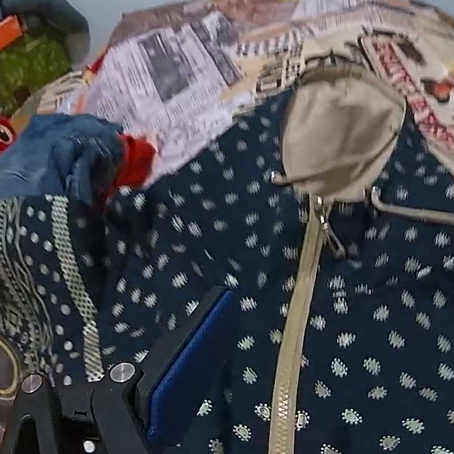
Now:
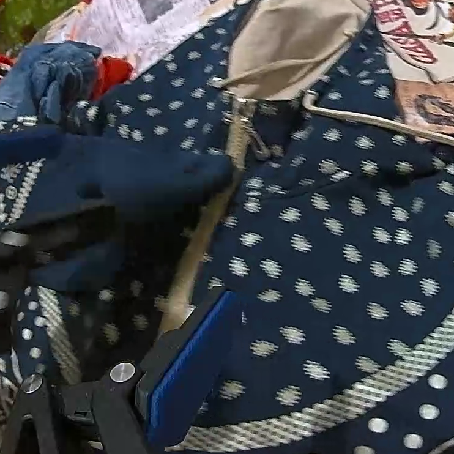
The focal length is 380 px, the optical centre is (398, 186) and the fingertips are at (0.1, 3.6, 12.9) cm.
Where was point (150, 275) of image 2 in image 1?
[244, 383]
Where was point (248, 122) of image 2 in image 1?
[325, 222]
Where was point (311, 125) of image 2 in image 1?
[385, 223]
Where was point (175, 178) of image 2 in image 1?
[253, 279]
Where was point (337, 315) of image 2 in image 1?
[444, 401]
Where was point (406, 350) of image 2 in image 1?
out of view
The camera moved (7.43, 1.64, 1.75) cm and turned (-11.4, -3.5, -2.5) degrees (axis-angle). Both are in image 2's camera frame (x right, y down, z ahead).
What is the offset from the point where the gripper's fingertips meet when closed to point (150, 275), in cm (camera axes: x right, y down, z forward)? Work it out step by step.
In image 1: (244, 383)
Lens distortion: too large to triangulate
Depth by eye ~ 20.4 cm
Right of the camera ~ -16.1 cm
Down from the camera ~ 5.8 cm
Offset = (right, down, depth) - fingertips = (-16.1, 5.8, 20.4) - (0.1, 3.6, 12.9) = (-16.2, 2.2, 7.5) cm
Between the fingers? no
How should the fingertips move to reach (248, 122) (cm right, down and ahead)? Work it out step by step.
In image 1: (325, 222)
Lens distortion: too large to triangulate
Depth by eye ~ 26.5 cm
Right of the camera ~ -11.1 cm
Down from the camera ~ -4.8 cm
Offset = (right, down, depth) - fingertips = (-11.1, -4.8, 26.5) - (0.1, 3.6, 12.9) = (-11.2, -8.4, 13.6) cm
Between the fingers? no
